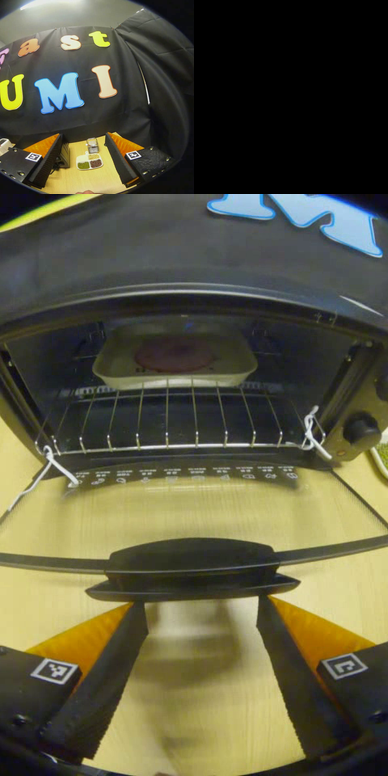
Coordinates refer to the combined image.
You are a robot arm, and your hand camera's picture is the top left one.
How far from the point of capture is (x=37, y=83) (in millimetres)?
532

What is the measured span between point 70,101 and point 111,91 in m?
0.351

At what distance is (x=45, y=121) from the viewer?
54.4cm

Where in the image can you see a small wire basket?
(93, 145)

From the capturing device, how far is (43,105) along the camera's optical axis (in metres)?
0.543

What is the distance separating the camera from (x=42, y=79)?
549mm

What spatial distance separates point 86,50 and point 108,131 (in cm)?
86.0

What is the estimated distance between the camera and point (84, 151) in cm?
49.6

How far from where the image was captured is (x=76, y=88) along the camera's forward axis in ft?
2.082

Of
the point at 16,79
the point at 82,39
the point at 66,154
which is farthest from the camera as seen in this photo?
the point at 82,39

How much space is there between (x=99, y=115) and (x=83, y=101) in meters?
0.187

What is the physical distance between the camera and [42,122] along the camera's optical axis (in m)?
0.534

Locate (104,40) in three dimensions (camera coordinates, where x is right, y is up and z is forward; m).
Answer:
(0.121, 0.714, 0.773)

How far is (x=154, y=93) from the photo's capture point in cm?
73.5

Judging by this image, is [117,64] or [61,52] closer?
[61,52]

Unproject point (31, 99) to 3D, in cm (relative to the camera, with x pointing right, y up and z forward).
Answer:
(-48.2, -2.2, 51.4)

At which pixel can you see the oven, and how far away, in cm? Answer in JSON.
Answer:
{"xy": [64, 159], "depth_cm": 30.4}

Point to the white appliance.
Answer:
(1,145)

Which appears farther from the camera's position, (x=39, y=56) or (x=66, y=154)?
(x=39, y=56)

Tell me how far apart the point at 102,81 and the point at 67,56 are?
377 mm
